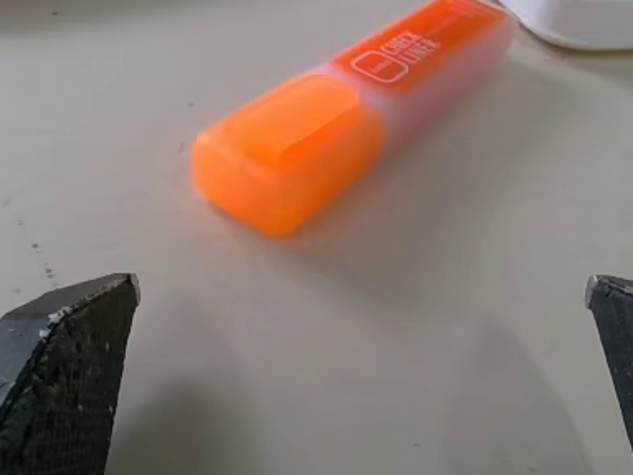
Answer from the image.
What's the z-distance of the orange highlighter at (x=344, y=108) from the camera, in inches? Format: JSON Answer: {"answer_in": 5.5}
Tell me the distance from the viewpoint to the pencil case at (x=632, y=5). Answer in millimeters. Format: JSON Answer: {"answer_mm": 190}
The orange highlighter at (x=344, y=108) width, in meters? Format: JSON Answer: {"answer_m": 0.025}
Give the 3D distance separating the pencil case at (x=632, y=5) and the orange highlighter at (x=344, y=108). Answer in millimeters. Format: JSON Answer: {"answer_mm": 110}
